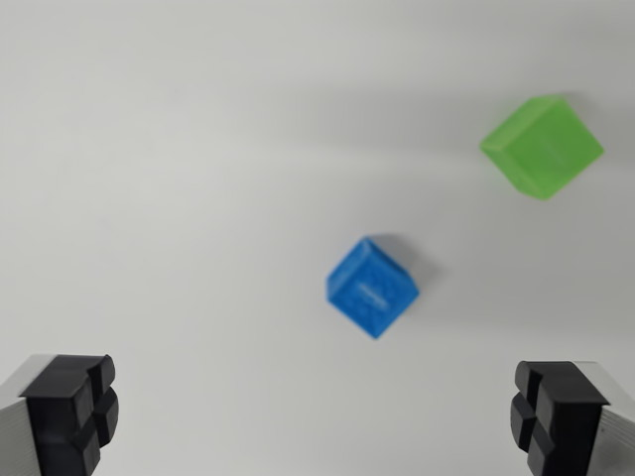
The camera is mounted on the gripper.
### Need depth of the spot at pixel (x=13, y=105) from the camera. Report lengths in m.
0.413m

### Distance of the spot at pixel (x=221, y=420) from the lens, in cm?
47.9cm

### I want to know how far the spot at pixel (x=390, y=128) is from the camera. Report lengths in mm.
413mm

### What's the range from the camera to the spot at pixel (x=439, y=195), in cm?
42.5cm

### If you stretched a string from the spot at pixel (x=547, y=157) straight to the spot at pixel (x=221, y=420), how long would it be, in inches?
14.4in

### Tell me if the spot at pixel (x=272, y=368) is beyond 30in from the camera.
nope

